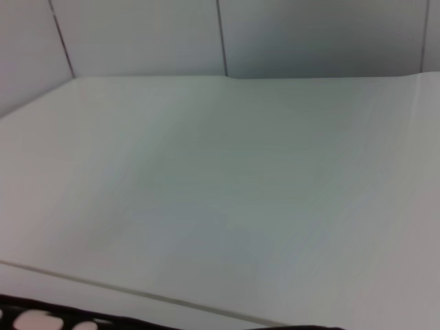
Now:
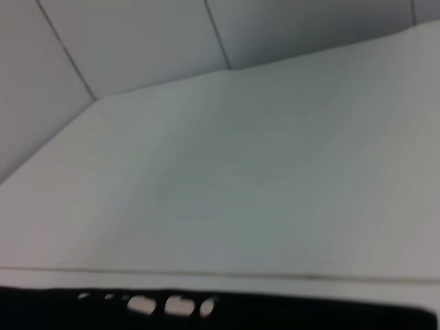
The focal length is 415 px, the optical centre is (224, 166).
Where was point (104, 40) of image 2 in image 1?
[99, 16]
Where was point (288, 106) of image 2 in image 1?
[288, 128]
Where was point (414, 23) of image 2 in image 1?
[421, 70]
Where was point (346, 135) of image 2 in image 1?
[351, 172]
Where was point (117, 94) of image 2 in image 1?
[101, 76]
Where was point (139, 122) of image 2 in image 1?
[121, 110]
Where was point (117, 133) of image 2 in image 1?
[95, 118]
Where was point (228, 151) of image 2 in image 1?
[220, 163]
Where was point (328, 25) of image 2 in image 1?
[337, 53]
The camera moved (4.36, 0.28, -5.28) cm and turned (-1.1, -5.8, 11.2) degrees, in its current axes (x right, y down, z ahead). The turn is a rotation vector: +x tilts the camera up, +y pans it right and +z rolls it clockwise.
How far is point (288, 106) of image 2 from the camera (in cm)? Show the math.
Match in image 1: (288, 128)
Lens distortion: small
Without the rotation = (288, 128) rotated by (1.1, 5.8, -11.2) degrees = (322, 103)
Shift in x = 322 - 288 = 34 px
Pixels from centre = 322 - 224 = 98 px
Depth = (focal length * move right - pixels from centre * move ahead) / shift = (415 * 4.36 - 98 * (-5.28)) / 34 = (1809.4 - (-517.44)) / 34 = 2326.84 / 34 = 68.4 cm
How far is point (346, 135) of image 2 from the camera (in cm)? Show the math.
Match in image 1: (351, 172)
Lens distortion: small
Without the rotation = (351, 172) rotated by (1.1, 5.8, -11.2) degrees = (396, 134)
Shift in x = 396 - 346 = 50 px
Pixels from centre = 396 - 224 = 172 px
Depth = (focal length * move right - pixels from centre * move ahead) / shift = (415 * 4.36 - 172 * (-5.28)) / 50 = (1809.4 - (-908.16)) / 50 = 2717.56 / 50 = 54.4 cm
